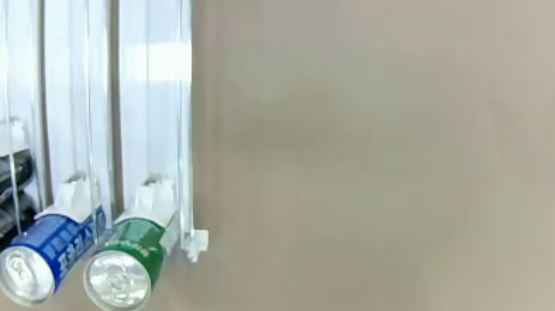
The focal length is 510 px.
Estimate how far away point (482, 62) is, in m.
0.450
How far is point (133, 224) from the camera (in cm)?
40.3
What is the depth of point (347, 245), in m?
0.502
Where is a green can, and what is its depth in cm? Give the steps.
Pixel: (124, 269)
Edge pixels: (98, 252), (157, 278)
Size in the image = √((157 − 98)² + (278 − 252)²) = 64 px
True size ≈ 4.7 cm
Depth = focal length × true size / size in the image = 510 × 4.7 / 64 = 37.5 cm
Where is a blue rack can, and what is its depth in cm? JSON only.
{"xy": [40, 258], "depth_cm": 35.5}
